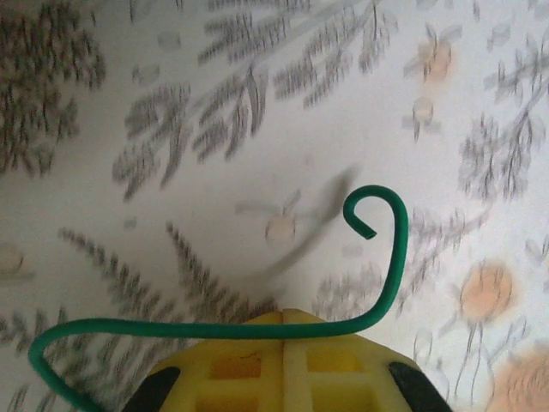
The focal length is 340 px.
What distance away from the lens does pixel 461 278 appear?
0.099m

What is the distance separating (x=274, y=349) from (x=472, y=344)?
0.069 m

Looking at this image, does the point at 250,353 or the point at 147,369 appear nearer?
the point at 250,353

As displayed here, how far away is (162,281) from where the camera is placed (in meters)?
0.092

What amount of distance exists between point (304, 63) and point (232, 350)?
73mm

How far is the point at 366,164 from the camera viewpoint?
0.093 meters

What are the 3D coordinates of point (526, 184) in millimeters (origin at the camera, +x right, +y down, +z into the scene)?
(73, -7, 98)

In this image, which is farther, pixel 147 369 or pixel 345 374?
pixel 147 369

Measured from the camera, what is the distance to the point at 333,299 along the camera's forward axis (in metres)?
0.096

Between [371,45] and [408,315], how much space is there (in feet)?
0.255

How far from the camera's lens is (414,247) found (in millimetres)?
97

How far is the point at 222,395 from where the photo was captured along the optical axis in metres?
0.060

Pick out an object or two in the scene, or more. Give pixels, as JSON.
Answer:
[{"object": "green cable", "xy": [214, 329]}]

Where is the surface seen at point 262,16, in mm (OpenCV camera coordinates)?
(-4, -50, 87)

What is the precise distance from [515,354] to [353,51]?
0.104 m

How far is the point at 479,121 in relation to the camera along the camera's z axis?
95 mm

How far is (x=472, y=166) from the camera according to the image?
0.096m
